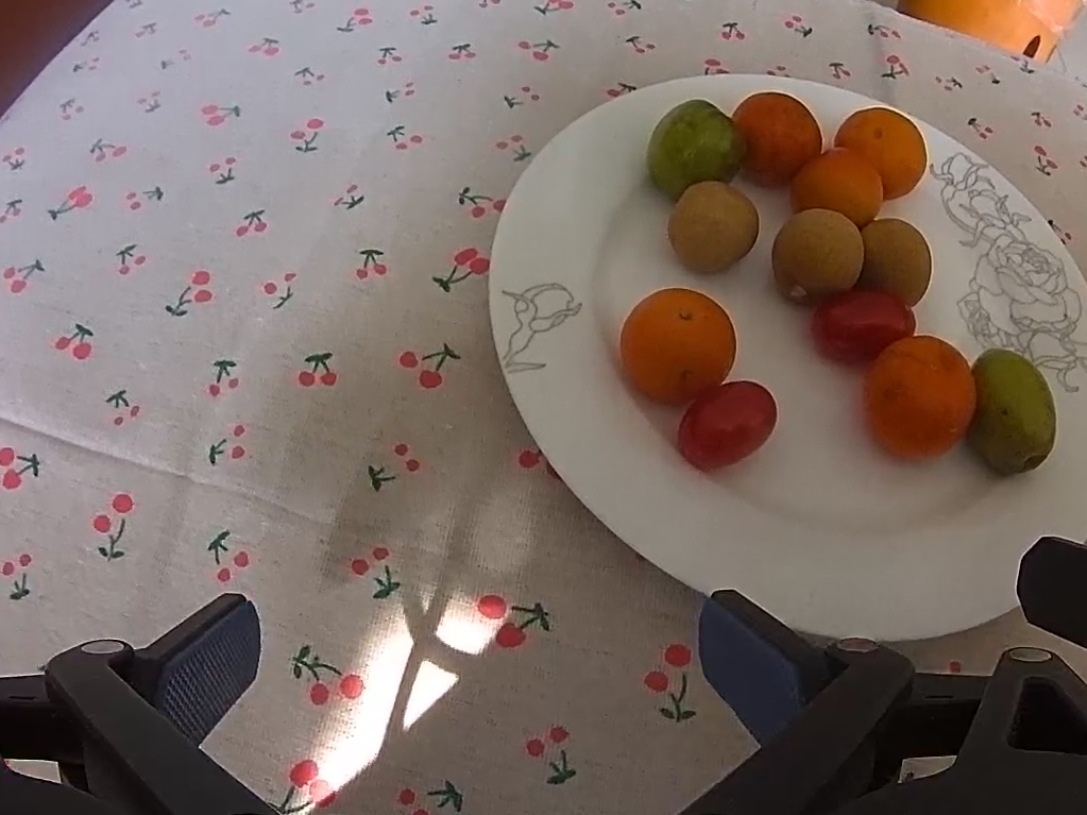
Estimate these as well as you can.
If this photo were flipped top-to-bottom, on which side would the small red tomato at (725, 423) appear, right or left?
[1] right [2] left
1
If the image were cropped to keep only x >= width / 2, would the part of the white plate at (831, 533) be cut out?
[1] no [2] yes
1
